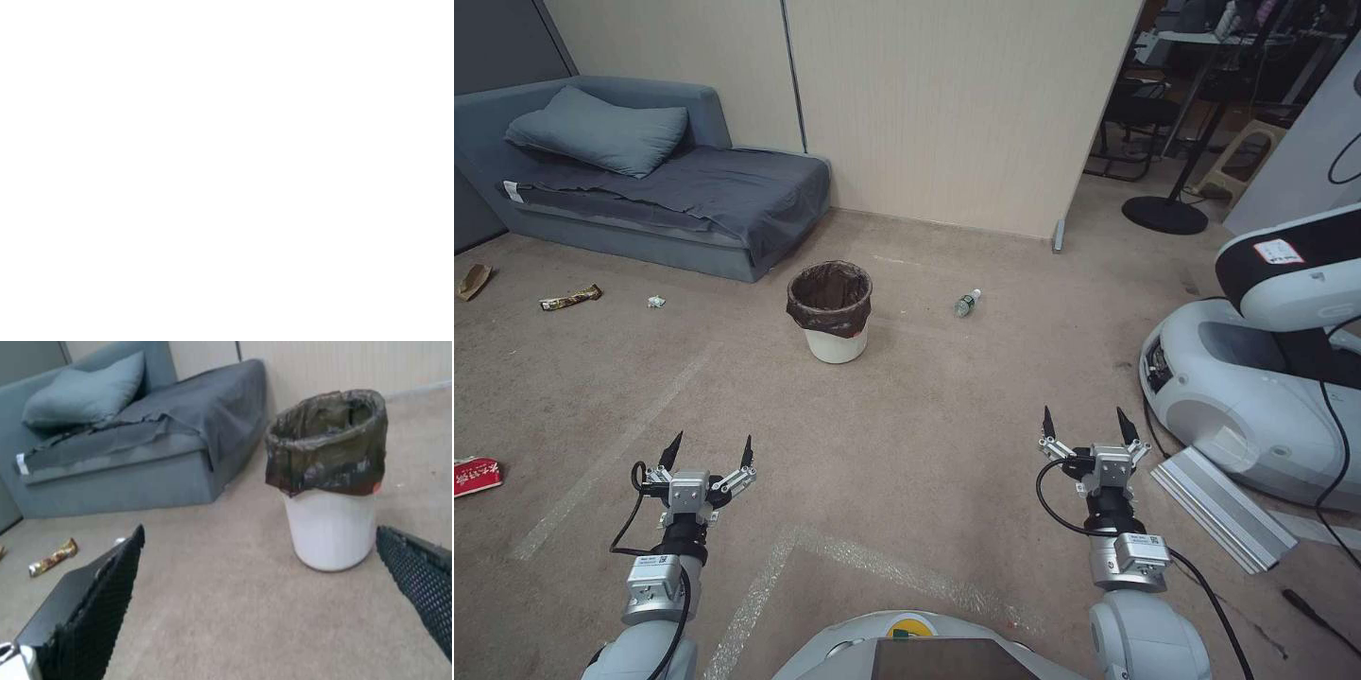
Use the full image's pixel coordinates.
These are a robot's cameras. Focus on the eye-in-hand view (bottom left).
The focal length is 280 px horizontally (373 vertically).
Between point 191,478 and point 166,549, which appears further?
point 191,478

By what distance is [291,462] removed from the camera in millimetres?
588

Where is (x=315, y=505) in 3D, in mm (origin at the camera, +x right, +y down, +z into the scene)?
(194, -7, 608)

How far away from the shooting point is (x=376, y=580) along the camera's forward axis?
2.020 feet

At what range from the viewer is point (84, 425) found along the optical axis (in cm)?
158.6

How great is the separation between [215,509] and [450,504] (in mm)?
752

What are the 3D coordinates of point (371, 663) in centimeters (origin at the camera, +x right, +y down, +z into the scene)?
(25.8, 20.4, 48.4)

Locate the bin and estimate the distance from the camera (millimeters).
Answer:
[327, 480], 563 millimeters

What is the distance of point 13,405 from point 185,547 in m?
1.414

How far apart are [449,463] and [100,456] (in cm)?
133.4

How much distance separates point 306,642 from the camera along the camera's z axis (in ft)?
1.830

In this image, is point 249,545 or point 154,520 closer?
point 249,545

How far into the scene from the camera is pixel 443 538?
2.100 feet

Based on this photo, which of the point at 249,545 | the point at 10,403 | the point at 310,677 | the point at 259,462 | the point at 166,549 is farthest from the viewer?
the point at 10,403

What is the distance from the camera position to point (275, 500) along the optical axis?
3.423 ft

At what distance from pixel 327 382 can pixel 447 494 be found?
954 millimetres

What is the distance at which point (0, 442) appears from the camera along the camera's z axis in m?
1.643

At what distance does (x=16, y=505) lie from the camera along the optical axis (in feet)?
6.096
